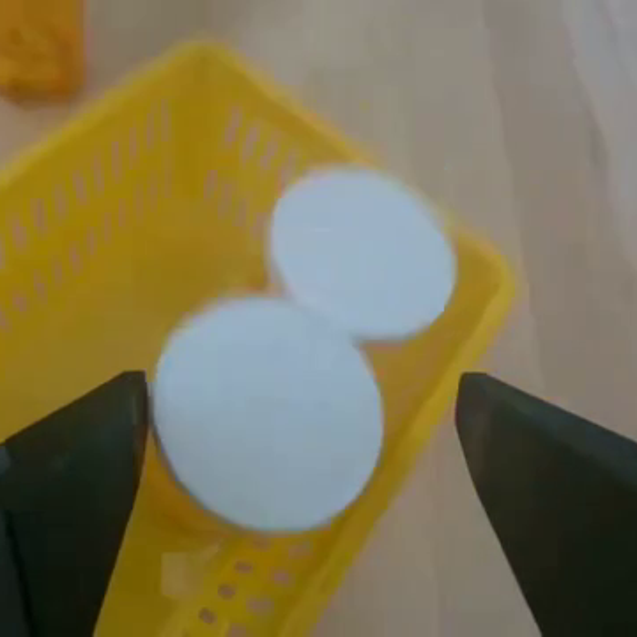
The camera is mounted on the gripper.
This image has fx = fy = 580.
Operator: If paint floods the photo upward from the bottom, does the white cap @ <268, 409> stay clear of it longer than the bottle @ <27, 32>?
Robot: No.
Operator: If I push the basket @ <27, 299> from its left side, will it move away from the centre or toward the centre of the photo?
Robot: Toward the centre.
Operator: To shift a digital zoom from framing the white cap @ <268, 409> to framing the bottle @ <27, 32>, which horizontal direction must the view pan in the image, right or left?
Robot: Left.
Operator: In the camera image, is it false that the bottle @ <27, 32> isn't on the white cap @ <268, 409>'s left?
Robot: Yes.
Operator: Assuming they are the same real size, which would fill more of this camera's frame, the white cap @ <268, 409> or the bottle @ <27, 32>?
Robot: The white cap.
